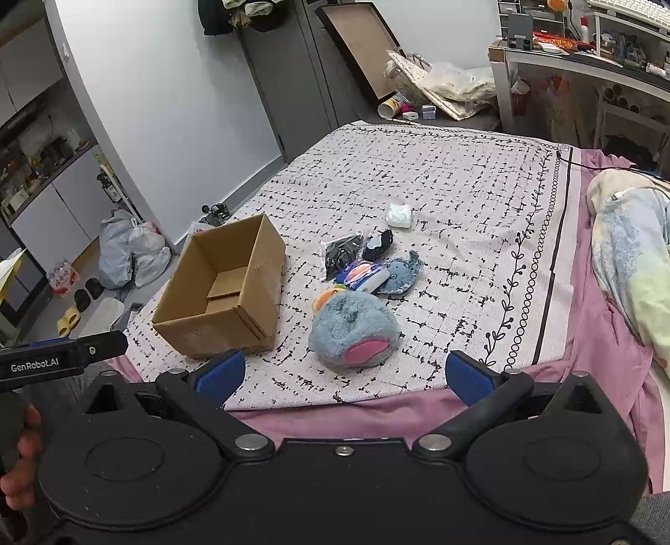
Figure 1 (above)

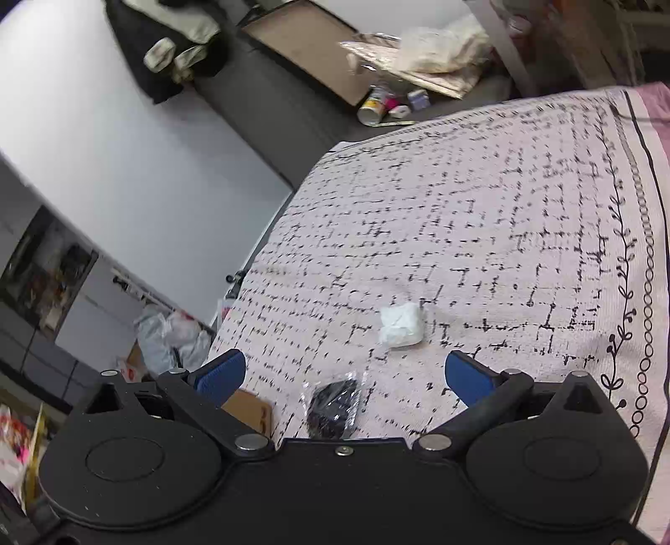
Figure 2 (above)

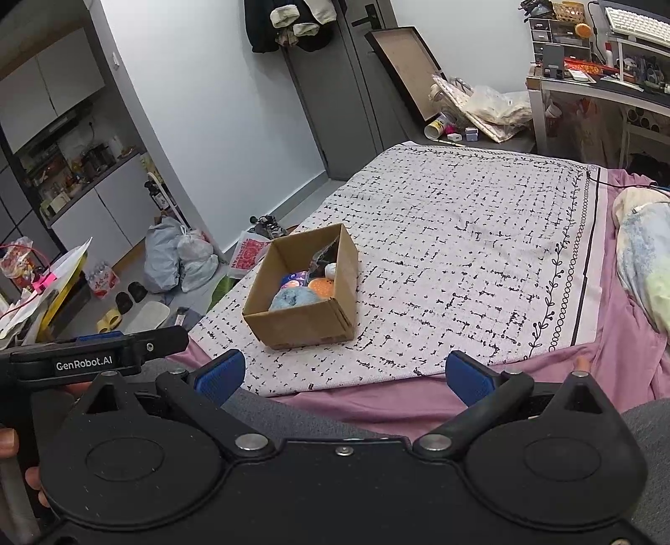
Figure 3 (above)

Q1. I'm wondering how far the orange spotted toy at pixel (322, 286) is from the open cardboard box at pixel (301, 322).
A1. Straight line: 10 cm.

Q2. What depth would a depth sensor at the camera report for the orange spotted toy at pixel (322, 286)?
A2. Roughly 54 cm.

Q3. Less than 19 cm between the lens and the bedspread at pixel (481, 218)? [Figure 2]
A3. nope

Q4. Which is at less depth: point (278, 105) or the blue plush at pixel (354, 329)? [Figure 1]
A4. The blue plush at pixel (354, 329) is nearer.

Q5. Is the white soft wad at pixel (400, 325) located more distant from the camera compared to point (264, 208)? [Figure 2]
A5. nope

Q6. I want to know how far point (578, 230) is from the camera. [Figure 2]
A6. 23 cm or so.

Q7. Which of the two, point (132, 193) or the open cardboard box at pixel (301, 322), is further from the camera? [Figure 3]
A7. Point (132, 193) is farther.

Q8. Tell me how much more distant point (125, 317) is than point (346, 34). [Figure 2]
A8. 127 cm.

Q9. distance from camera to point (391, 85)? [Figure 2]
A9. 70 cm.

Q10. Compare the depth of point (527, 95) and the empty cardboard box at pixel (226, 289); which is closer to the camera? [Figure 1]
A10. The closer one is the empty cardboard box at pixel (226, 289).

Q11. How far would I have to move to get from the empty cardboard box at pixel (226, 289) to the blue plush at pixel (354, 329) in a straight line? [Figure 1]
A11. Roughly 29 cm.

